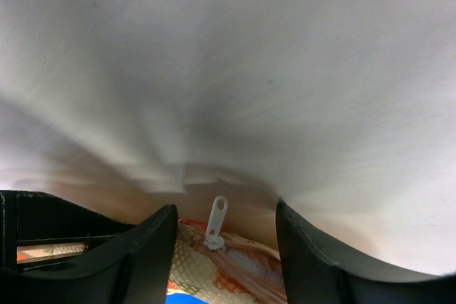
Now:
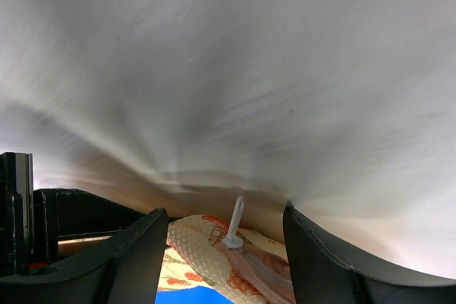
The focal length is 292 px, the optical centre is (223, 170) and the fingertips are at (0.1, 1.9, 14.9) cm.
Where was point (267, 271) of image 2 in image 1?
[255, 267]
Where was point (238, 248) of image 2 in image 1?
[220, 248]
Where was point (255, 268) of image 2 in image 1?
[242, 266]
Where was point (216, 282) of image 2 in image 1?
[201, 287]
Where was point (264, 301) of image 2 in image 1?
[252, 298]
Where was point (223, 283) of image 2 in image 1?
[209, 286]
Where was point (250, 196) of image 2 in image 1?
[241, 195]
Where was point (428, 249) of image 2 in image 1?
[408, 244]
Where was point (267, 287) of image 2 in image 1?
[255, 284]
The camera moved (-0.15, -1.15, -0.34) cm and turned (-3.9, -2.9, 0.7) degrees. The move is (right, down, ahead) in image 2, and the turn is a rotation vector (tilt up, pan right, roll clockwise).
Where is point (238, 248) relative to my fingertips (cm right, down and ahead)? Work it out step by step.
In image 1: (220, 248)
Lens distortion: small
Without the rotation = (220, 248) rotated by (3.9, 2.9, -0.7) degrees = (236, 227)
Disparity in y = 227 - 248 = -21 px
Pixels from centre = 227 - 170 = 57 px
Depth = (focal length · move down - pixels from centre · move ahead) / disparity = (292 · (-1.15) - 57 · (-0.34)) / (-21) = (-335.8 - (-19.38)) / (-21) = -316.42 / (-21) = 15.1 cm
Right of the camera = (x - centre x) · depth / focal length = (238 - 223) · 15.1 / 292 = 0.8 cm
Down from the camera = (y - centre y) · depth / focal length = (248 - 170) · 15.1 / 292 = 4.0 cm
Offset = (right, down, depth) - fingertips = (0.8, 4.0, 15.1) - (0.1, 1.9, 14.9) = (0.7, 2.1, 0.2) cm
Between the fingers? maybe
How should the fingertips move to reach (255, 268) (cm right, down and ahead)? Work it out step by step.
In image 1: (242, 266)
Lens distortion: small
Without the rotation = (242, 266) rotated by (3.9, 2.9, -0.7) degrees = (257, 244)
Disparity in y = 244 - 268 = -24 px
Pixels from centre = 244 - 170 = 74 px
Depth = (focal length · move down - pixels from centre · move ahead) / disparity = (292 · (-1.15) - 74 · (-0.34)) / (-24) = (-335.8 - (-25.16)) / (-24) = -310.64 / (-24) = 12.9 cm
Right of the camera = (x - centre x) · depth / focal length = (255 - 223) · 12.9 / 292 = 1.4 cm
Down from the camera = (y - centre y) · depth / focal length = (268 - 170) · 12.9 / 292 = 4.3 cm
Offset = (right, down, depth) - fingertips = (1.4, 4.3, 12.9) - (0.1, 1.9, 14.9) = (1.3, 2.4, -2.0) cm
Between the fingers? maybe
